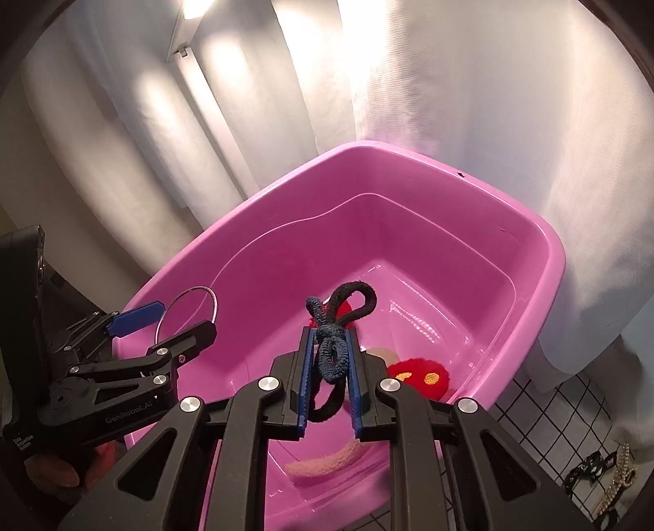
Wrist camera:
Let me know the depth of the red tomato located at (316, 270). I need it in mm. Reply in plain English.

There isn't a red tomato in this view.

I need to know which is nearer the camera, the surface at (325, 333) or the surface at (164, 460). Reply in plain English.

The surface at (164, 460), by the look of it.

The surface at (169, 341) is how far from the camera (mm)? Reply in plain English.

The surface at (169, 341) sits about 127 millimeters away.

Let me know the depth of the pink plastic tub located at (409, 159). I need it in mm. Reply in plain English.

Depth: 218 millimeters.

